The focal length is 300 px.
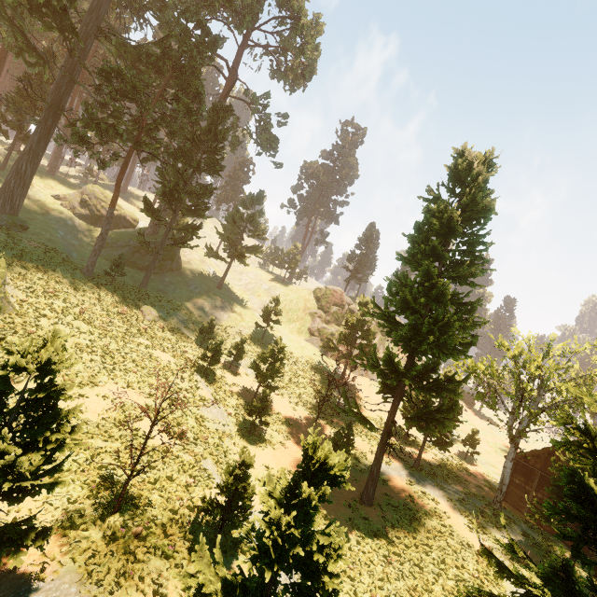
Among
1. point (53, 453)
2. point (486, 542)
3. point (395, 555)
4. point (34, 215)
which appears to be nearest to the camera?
point (53, 453)

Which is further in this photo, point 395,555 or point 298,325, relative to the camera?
point 298,325

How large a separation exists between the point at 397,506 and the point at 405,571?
5250mm

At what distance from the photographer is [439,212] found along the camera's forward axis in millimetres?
19031

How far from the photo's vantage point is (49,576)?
7.73 metres

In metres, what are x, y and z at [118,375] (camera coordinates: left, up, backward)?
(11.74, -5.03, -19.52)

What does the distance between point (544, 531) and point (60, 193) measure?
216 feet

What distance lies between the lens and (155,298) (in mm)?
35281

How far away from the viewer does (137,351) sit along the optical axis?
23.0 m

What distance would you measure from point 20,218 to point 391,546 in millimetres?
41532

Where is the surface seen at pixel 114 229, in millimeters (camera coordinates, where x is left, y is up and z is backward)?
(26423, 9833, -42812)

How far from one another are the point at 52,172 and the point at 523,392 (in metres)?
67.7

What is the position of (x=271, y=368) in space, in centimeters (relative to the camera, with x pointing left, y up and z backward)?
(229, -608, -2577)

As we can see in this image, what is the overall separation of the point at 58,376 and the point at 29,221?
26.3m

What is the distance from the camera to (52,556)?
8.18 metres

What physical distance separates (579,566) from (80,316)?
37705mm

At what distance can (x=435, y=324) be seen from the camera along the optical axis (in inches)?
695

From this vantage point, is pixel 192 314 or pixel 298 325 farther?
pixel 298 325

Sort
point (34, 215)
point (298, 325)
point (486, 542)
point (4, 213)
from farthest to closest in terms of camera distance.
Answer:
point (298, 325) > point (34, 215) > point (4, 213) > point (486, 542)

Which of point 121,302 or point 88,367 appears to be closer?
point 88,367

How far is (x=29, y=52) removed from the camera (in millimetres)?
27641

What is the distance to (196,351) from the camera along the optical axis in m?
29.9

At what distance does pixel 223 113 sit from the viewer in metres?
35.8
